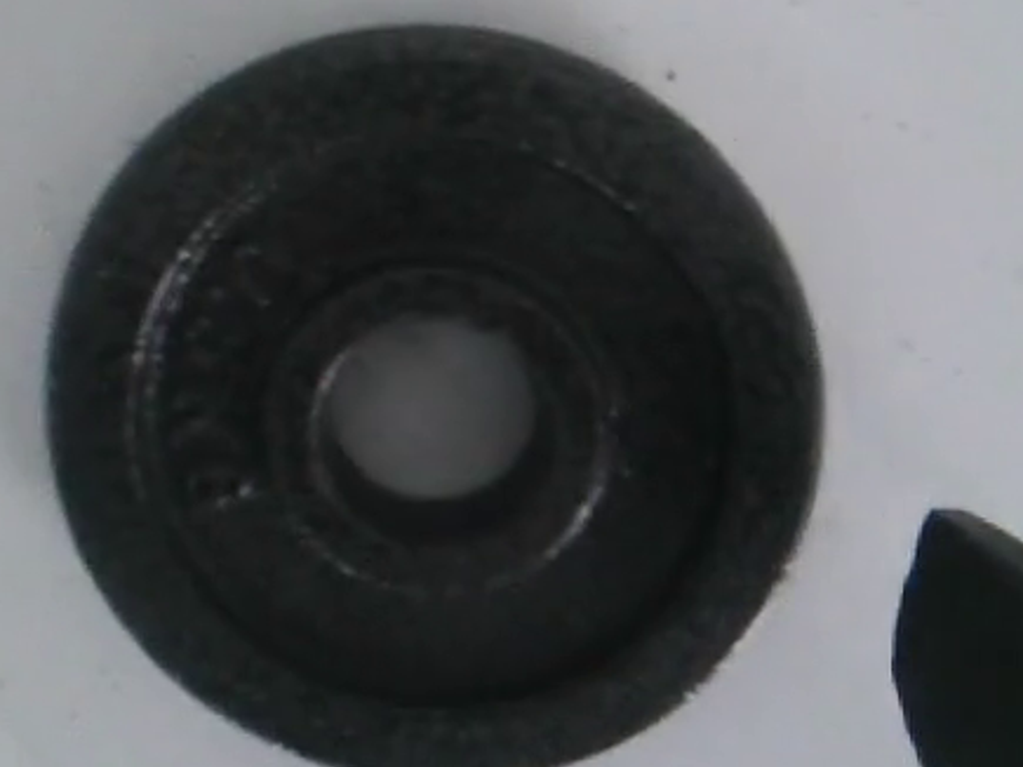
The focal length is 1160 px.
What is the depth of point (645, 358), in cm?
13.7
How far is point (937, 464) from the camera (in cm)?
15.6
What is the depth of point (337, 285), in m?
0.14
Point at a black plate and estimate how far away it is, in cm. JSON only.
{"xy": [669, 307], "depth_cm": 13.6}
